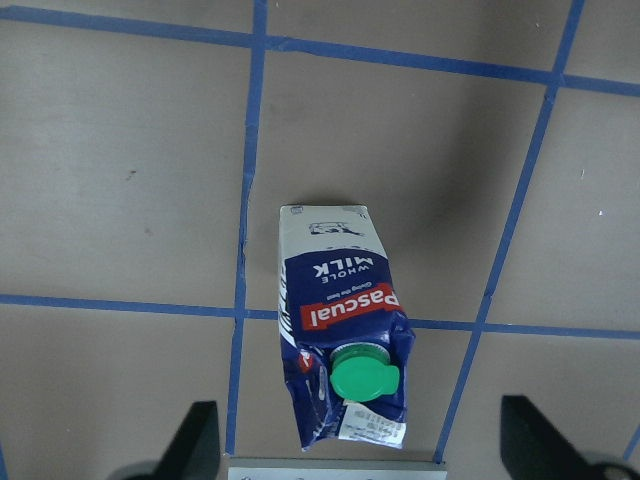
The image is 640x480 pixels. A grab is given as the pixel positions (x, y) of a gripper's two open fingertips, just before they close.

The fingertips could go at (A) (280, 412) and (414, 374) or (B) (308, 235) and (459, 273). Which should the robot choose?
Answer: A

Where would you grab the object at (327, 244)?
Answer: [[273, 329], [414, 366]]

